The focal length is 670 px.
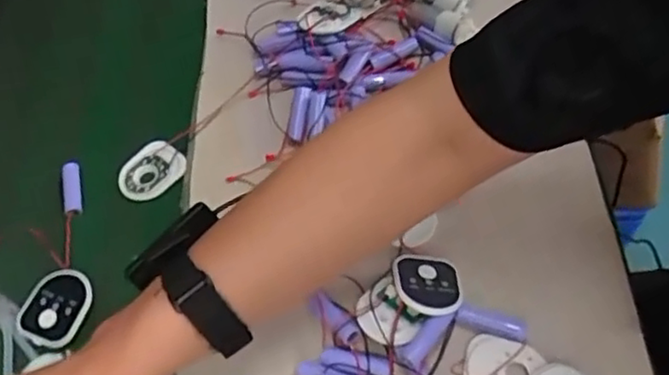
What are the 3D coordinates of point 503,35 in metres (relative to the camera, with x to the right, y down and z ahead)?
(0.097, -0.087, 0.387)

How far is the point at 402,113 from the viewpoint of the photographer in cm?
39.7

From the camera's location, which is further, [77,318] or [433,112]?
[77,318]

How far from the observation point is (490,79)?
0.372 metres

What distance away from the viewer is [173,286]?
0.395 m

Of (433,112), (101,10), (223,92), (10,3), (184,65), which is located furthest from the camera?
(184,65)

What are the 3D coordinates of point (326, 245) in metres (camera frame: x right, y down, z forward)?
(-0.005, 0.035, 0.408)

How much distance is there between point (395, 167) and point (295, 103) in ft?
0.727

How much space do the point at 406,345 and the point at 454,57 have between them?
0.200 meters

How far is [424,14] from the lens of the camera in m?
0.639

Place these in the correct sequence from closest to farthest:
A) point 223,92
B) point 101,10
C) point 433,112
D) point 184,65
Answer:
1. point 433,112
2. point 223,92
3. point 101,10
4. point 184,65

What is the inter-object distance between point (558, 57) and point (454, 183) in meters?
0.099

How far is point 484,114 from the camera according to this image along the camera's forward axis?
37.0 centimetres

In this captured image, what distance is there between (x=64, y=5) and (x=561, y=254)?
0.802m

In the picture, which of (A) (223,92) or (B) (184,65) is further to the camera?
(B) (184,65)

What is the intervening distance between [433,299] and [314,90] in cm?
22.1

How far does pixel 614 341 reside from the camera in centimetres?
46.5

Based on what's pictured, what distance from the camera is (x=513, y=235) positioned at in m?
0.521

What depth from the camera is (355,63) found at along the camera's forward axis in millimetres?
601

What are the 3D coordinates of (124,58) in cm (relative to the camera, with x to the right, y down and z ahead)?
(-34.5, -21.2, 110.5)

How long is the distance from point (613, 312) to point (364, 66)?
290 millimetres

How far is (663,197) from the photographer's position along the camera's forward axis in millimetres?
749

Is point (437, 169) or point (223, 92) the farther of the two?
point (223, 92)
